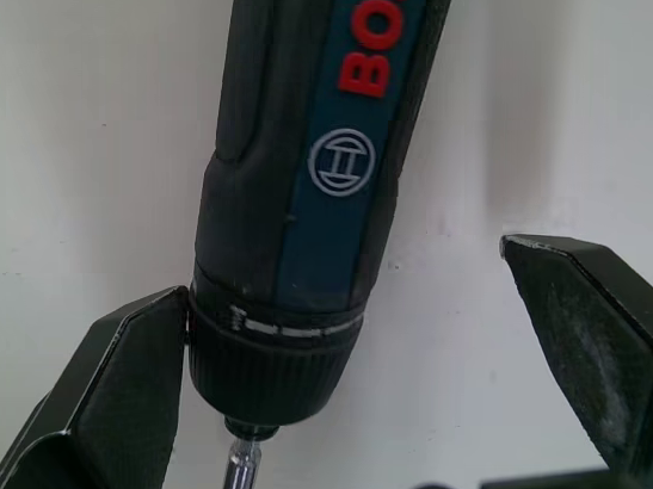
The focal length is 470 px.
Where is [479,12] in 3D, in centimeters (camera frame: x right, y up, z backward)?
(3.0, 4.6, -9.3)

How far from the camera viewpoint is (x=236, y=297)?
8.8cm

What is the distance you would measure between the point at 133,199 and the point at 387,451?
96mm

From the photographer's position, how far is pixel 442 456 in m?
0.130

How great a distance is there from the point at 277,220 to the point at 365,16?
0.114ft

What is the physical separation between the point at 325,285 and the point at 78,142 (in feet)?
0.224

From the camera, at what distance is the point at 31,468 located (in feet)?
0.186

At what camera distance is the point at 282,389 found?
9.6 centimetres

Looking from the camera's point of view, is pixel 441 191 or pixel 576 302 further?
pixel 441 191

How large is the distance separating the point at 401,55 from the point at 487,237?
0.052 metres

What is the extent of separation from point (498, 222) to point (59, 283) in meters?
0.114

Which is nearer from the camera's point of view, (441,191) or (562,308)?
(562,308)

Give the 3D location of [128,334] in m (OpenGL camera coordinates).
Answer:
(-0.033, -0.015, -0.076)

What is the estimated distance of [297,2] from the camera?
69 mm

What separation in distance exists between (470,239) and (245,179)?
0.057 m

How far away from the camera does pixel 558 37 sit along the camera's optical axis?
0.307 ft

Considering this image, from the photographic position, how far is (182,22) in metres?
0.092

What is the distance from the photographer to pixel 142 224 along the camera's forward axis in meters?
0.112

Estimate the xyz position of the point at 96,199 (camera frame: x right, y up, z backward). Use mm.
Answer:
(-56, 11, -111)

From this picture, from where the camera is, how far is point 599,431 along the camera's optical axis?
0.074 metres
